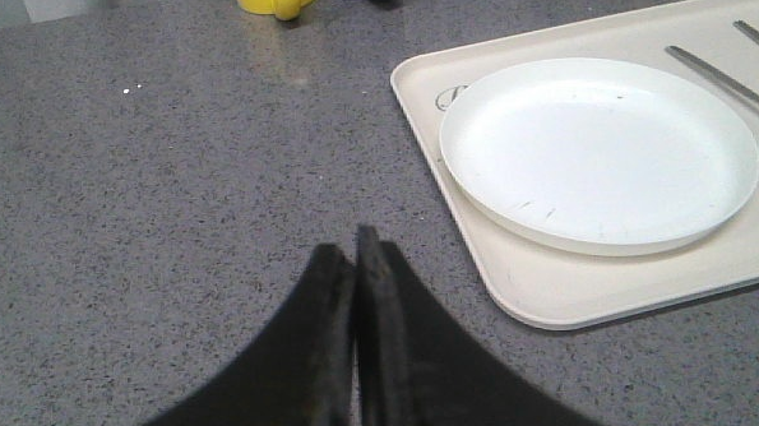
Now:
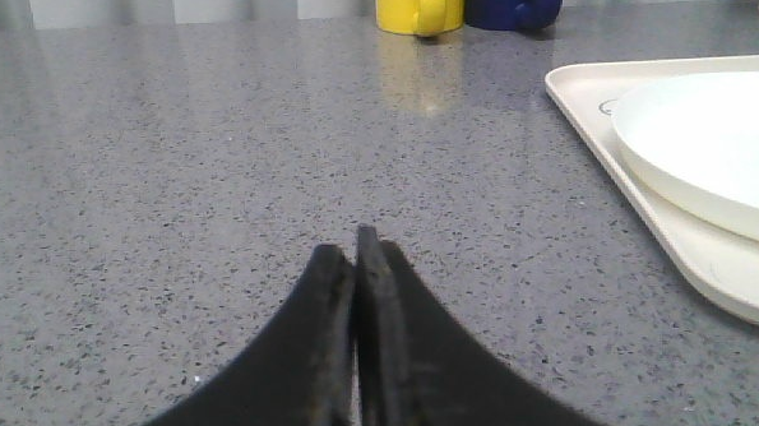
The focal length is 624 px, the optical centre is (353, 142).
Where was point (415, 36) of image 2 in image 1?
[275, 17]
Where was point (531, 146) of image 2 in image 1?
[383, 157]
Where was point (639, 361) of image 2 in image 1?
hidden
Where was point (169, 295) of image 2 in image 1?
[109, 382]
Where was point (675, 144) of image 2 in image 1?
[491, 142]
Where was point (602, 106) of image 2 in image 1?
[438, 99]
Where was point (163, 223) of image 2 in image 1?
[86, 305]
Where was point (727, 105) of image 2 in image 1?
[533, 89]
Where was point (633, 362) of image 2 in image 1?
hidden
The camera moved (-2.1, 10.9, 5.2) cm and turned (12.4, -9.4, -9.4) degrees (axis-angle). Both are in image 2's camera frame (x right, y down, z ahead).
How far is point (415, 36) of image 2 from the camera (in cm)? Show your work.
In image 1: (275, 17)
Lens distortion: small
Corrected for the turn = (275, 17) rotated by (-12.4, 9.4, 9.4) degrees = (388, 151)
Disparity in y = 151 - 36 = 115 px
Pixels from centre = 151 - 142 = 9 px
Depth = (focal length * move down - pixels from centre * move ahead) / disparity = (624 * 10.9 - 9 * 5.2) / 115 = (6801.6 - 46.8) / 115 = 6754.8 / 115 = 58.7 cm
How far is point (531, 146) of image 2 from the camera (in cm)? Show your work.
In image 1: (383, 157)
Lens distortion: small
Corrected for the turn = (383, 157) rotated by (-12.4, 9.4, 9.4) degrees = (475, 310)
Disparity in y = 310 - 146 = 164 px
Pixels from centre = 310 - 142 = 168 px
Depth = (focal length * move down - pixels from centre * move ahead) / disparity = (624 * 10.9 - 168 * 5.2) / 164 = (6801.6 - 873.6) / 164 = 5928 / 164 = 36.1 cm
